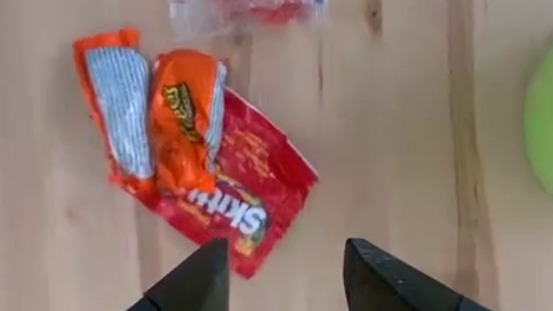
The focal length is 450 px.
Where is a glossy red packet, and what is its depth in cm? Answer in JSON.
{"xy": [244, 213], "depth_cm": 22.5}
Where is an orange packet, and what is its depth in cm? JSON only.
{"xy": [189, 72], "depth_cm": 21.2}
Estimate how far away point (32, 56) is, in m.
0.232
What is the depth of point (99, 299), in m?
0.241
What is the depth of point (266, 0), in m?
0.221
